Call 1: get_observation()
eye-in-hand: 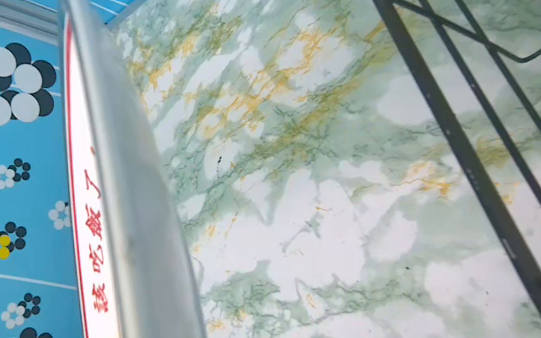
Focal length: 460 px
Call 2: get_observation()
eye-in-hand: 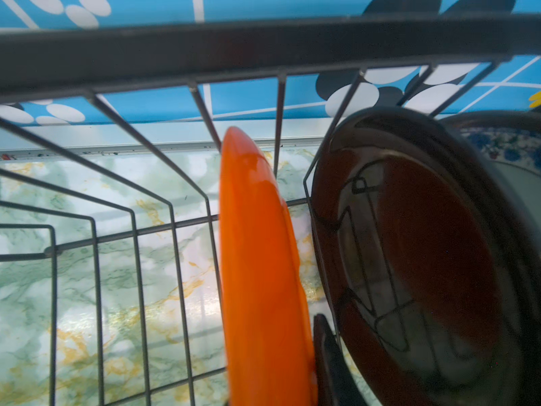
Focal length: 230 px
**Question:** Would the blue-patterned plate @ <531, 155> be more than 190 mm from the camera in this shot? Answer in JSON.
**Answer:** {"estimate": false}

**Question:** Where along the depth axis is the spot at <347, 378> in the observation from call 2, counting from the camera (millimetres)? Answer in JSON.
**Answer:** {"estimate_mm": 62}

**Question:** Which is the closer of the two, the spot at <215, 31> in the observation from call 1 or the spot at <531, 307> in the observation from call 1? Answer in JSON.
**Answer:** {"estimate": "spot at <531, 307> in the observation from call 1"}

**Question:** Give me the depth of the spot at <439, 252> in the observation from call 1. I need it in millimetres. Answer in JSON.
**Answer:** {"estimate_mm": 318}

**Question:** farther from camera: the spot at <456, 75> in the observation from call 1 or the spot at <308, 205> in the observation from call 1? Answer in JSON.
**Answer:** {"estimate": "spot at <308, 205> in the observation from call 1"}

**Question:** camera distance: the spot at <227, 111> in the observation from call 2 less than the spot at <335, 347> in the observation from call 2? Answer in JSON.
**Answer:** {"estimate": false}

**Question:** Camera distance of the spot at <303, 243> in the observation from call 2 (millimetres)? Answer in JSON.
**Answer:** {"estimate_mm": 201}

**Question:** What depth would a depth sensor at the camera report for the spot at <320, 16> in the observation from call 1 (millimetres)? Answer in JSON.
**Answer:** {"estimate_mm": 415}

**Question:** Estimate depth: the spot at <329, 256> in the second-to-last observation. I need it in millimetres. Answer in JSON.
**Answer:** {"estimate_mm": 368}

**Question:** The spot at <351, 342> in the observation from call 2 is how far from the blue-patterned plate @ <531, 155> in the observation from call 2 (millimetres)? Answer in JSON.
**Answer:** {"estimate_mm": 134}

